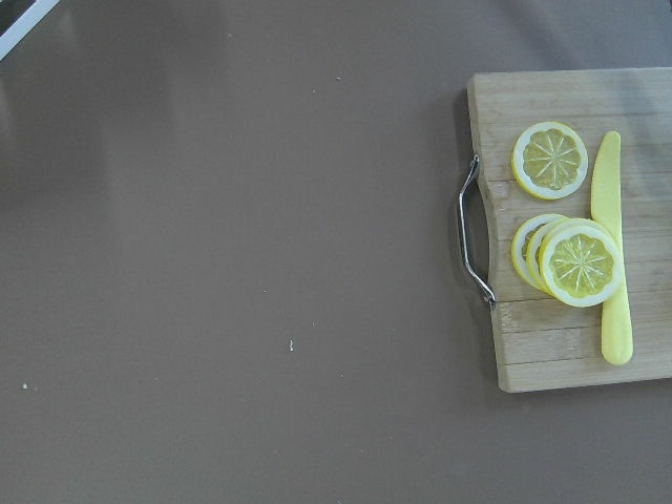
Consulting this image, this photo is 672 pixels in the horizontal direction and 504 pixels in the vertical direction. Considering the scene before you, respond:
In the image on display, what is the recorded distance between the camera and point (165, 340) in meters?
0.352

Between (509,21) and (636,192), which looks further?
(509,21)

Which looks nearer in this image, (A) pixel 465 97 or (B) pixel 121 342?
(B) pixel 121 342

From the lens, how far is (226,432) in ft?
1.138

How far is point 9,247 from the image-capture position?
35.4cm

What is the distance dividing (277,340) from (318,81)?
0.201 meters

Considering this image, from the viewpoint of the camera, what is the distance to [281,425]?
349mm

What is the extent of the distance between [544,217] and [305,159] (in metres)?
0.183

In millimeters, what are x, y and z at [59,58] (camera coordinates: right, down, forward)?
(-212, -151, 373)

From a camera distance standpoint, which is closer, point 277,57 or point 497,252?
point 497,252

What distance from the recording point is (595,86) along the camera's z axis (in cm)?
37.7

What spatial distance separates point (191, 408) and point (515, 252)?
0.257m

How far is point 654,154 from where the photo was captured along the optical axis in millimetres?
374

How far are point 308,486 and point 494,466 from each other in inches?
5.30

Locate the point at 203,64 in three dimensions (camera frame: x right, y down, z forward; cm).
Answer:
(-10.3, -14.7, 37.8)

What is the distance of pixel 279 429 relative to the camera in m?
0.349

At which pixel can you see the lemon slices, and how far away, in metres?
(567, 257), 0.343 metres

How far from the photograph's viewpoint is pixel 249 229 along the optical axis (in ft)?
1.195
